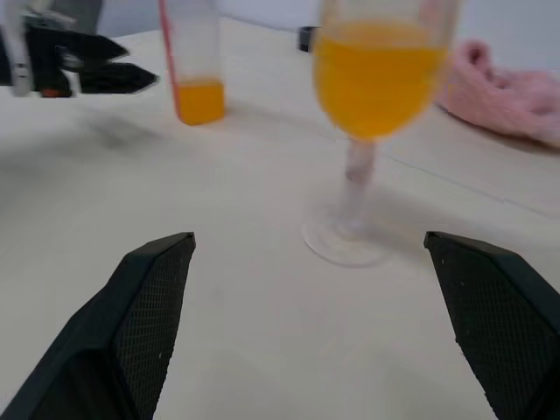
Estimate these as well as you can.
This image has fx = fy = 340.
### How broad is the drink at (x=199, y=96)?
0.055 m

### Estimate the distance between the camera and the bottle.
0.317 m

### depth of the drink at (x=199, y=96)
0.378 m

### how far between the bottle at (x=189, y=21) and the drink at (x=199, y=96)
0.079 m

